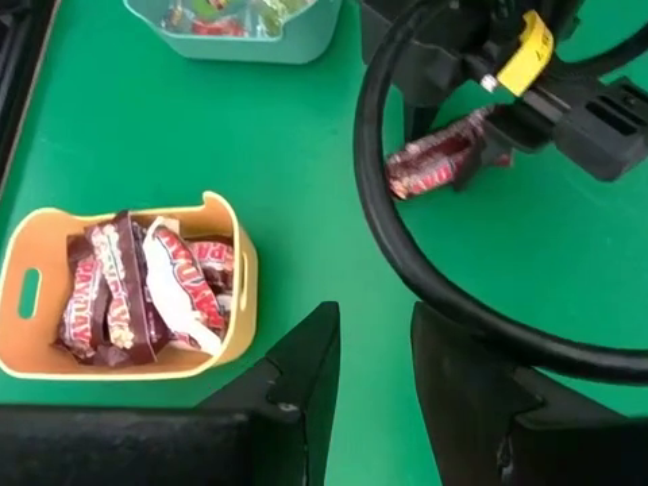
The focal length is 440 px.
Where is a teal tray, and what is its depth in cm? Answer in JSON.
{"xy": [293, 42], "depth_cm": 30.6}
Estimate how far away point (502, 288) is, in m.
0.262
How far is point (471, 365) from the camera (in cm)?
7.1
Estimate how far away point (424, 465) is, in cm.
24.5
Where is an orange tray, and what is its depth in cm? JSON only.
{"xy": [29, 263], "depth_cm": 28.0}
